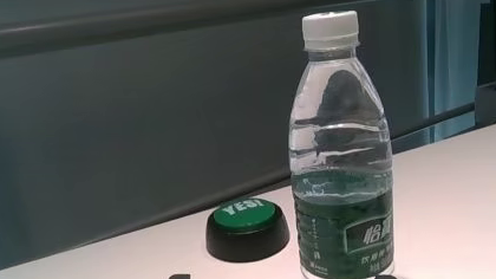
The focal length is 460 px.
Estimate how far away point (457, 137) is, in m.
0.71
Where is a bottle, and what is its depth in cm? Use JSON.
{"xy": [339, 140], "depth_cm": 27.0}
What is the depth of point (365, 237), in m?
0.28
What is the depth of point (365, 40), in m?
1.31
